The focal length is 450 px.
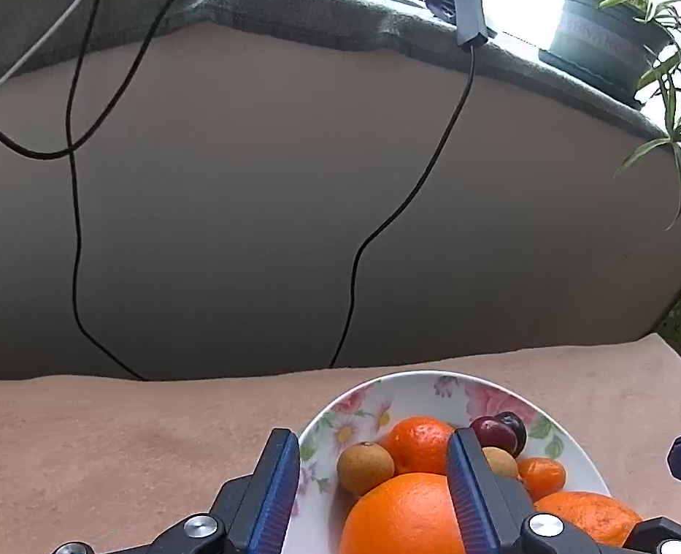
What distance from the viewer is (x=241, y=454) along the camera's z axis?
0.663ft

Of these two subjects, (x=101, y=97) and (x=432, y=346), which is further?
(x=432, y=346)

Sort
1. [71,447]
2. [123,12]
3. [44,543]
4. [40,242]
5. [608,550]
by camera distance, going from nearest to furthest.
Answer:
[608,550]
[44,543]
[71,447]
[123,12]
[40,242]

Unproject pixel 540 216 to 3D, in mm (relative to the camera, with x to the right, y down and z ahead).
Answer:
(205, -66, 431)

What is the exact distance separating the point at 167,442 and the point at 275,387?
0.070m

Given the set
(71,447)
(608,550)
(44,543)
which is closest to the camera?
(608,550)

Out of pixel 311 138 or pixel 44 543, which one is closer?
pixel 44 543

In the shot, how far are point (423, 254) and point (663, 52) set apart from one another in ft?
1.245

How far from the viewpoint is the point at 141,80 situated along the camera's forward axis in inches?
9.71

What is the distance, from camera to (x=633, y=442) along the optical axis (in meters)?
0.267

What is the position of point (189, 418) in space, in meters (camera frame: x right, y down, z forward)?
(-0.077, 0.069, 0.210)

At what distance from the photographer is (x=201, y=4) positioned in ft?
0.725

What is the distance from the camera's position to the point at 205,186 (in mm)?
307

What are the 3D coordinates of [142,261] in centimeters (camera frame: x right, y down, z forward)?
(-15.4, -1.5, 32.6)

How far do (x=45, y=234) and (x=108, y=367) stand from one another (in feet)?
0.486

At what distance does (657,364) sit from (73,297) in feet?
1.749

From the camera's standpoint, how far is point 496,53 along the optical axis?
0.304 meters

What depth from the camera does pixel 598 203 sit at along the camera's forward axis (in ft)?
1.462

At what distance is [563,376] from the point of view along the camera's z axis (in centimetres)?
30.7

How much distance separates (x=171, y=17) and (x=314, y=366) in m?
0.359

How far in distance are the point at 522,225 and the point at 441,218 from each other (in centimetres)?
10.3

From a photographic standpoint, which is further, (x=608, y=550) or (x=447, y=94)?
(x=447, y=94)

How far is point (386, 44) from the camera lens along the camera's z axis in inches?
10.81
